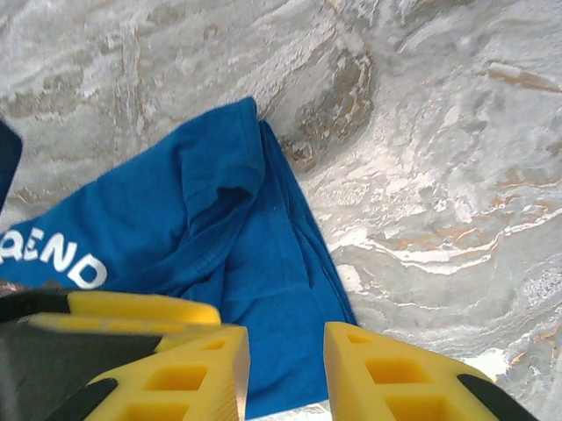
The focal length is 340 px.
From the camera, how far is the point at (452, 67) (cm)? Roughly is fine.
The point at (452, 67) lies at roughly 24 cm from the camera.
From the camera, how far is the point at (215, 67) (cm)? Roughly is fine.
The point at (215, 67) lies at roughly 29 cm from the camera.
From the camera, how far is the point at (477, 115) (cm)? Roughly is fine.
The point at (477, 115) lies at roughly 24 cm from the camera.
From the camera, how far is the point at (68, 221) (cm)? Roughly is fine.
The point at (68, 221) lies at roughly 29 cm from the camera.
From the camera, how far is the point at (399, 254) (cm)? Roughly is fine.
The point at (399, 254) lies at roughly 25 cm from the camera.
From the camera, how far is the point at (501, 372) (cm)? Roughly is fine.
The point at (501, 372) lies at roughly 22 cm from the camera.
